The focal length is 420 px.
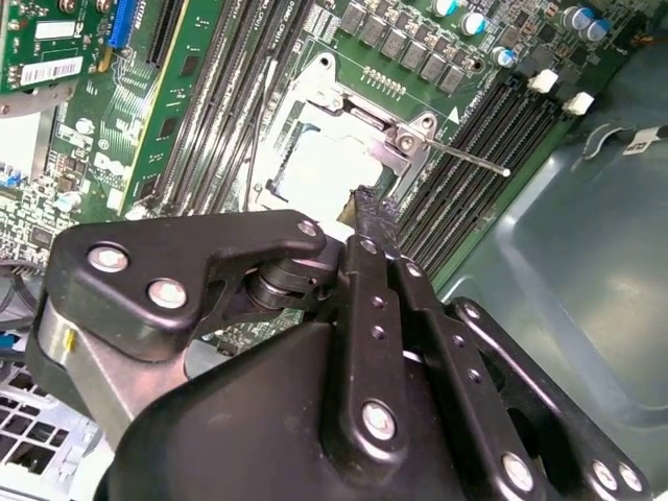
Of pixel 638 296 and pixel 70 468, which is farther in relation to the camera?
pixel 70 468

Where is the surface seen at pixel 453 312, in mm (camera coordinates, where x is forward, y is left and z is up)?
(119, -35, -19)

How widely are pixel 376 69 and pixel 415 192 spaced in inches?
2.52

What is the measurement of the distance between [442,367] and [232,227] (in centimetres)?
5.6

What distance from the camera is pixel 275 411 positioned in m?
0.063

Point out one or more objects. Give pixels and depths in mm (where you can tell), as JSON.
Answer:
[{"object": "cpu", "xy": [323, 168], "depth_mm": 204}, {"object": "lever rod", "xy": [471, 159]}]

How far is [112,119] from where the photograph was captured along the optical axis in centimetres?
20.3

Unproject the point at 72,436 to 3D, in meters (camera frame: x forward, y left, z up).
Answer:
(0.249, 0.158, -0.115)

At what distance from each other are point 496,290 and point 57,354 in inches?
7.25

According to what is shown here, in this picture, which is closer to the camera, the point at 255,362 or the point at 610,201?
the point at 255,362

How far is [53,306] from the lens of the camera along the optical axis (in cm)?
6.9

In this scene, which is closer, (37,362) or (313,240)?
(37,362)

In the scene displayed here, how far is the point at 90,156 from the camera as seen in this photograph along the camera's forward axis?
21.3 centimetres

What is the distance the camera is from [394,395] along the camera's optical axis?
0.068m

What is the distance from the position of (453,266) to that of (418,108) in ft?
0.302

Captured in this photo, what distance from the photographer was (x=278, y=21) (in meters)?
0.179

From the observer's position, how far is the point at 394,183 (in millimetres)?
212

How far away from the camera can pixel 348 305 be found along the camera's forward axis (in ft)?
0.293
